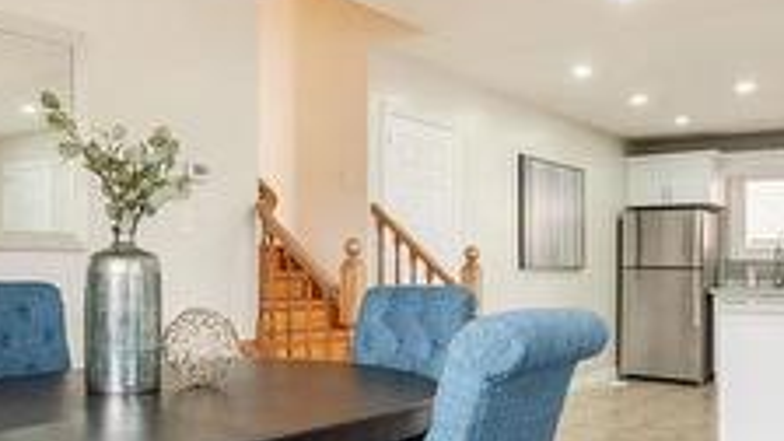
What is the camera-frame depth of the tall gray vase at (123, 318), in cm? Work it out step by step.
Opposite edges: (123, 240), (122, 396)
True size parallel to the image plane ~ 36.3 cm
Size in pixels = sqrt((123 - 122)**2 + (396 - 240)**2) = 156 px
Focal length ~ 810 px
Distance = focal length * true size / size in pixels = 810 * 36.3 / 156 = 188.5 cm
